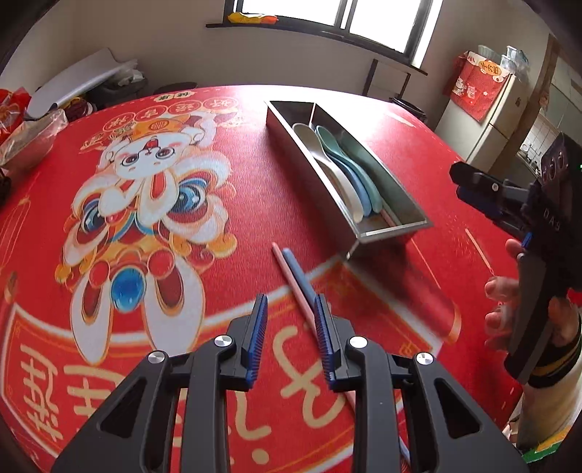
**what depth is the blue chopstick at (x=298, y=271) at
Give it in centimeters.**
17.0 cm

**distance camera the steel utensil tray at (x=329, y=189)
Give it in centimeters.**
18.2 cm

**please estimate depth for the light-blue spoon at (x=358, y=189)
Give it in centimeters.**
22.7 cm

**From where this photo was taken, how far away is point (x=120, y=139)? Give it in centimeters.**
26.2 cm

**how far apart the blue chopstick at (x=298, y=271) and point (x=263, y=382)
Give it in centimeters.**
8.6 cm

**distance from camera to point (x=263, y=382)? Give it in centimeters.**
12.4 cm

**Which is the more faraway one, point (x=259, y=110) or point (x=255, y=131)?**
point (x=259, y=110)

